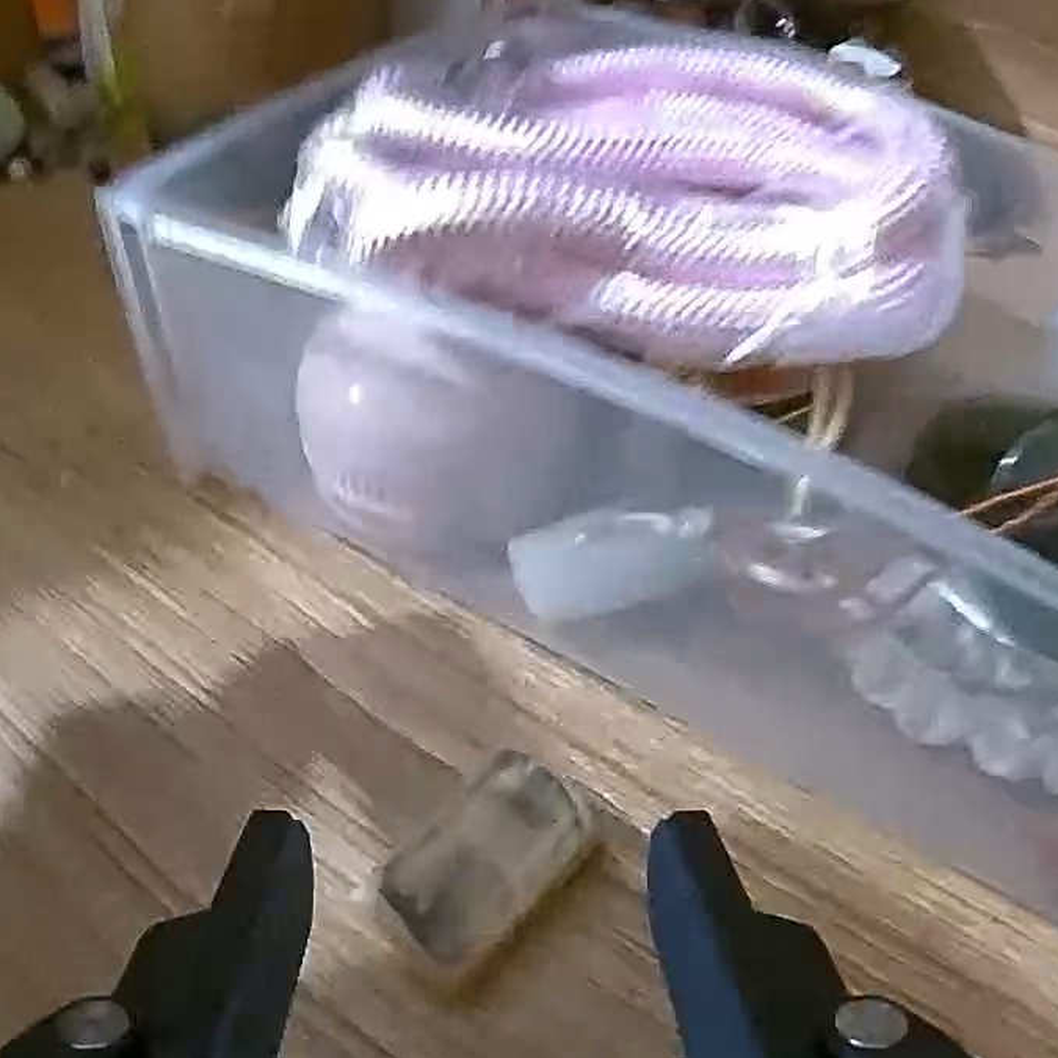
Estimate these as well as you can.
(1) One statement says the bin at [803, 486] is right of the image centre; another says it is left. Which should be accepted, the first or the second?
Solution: the first
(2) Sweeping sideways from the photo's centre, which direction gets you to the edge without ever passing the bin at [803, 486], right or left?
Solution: left
